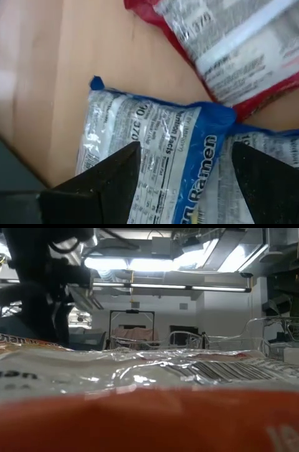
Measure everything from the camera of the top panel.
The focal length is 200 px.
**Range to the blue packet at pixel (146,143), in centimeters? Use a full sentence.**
From where the picture was taken, the blue packet at pixel (146,143) is about 12.7 cm away.

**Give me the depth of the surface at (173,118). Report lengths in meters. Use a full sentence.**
The distance from the camera to the surface at (173,118) is 0.118 m.

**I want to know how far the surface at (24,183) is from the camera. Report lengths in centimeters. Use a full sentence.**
In this image, the depth of the surface at (24,183) is roughly 18.0 cm.

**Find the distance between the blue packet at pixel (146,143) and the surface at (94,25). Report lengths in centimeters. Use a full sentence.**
The segment joining the blue packet at pixel (146,143) and the surface at (94,25) has a length of 12.5 cm.

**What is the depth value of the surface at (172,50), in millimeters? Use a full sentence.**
The estimated depth of the surface at (172,50) from the camera is 163 mm.

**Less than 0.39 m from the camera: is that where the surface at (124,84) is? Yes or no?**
yes

